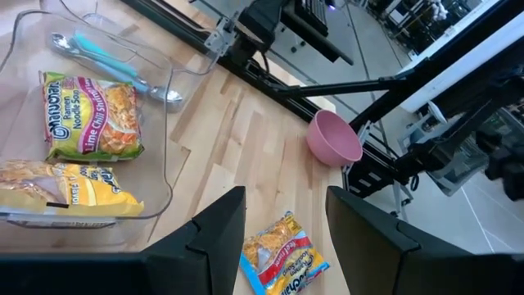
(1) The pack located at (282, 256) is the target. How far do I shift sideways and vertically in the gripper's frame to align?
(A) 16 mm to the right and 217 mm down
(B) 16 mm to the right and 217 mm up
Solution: A
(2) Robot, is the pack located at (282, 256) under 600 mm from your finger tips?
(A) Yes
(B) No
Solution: A
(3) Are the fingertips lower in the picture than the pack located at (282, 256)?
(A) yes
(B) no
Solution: B
